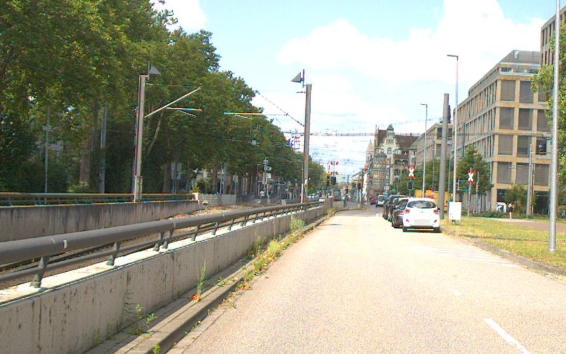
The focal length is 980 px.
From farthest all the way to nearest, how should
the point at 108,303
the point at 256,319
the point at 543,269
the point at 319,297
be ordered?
1. the point at 543,269
2. the point at 319,297
3. the point at 256,319
4. the point at 108,303

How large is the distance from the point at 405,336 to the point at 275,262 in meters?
11.5

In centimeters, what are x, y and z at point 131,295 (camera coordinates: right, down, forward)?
(-153, 115, 1014)

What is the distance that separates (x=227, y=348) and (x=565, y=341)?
12.6 ft

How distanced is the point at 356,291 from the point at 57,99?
54.2 metres

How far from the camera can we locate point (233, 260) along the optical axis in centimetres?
1958

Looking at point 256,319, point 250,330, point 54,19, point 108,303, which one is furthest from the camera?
point 54,19

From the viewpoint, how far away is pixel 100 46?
56.1 m

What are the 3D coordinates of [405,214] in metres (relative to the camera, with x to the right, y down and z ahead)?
(5.55, 1.63, 43.92)

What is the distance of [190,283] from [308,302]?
1856mm

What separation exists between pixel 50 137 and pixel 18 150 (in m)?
14.5

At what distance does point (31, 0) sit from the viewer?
50.4 meters

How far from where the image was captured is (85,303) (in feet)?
27.9

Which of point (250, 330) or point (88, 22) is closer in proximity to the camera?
point (250, 330)

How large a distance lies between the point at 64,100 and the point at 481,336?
59611 millimetres

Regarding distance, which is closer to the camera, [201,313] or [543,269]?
[201,313]

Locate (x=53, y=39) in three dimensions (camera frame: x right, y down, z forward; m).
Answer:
(-12.58, -7.21, 55.60)

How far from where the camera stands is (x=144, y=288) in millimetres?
10899

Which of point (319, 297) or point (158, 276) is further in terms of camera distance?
point (319, 297)

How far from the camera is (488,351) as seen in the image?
1018 centimetres

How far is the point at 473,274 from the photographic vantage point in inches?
806

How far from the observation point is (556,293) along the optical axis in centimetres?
1692

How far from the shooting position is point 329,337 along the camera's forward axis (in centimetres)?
1111
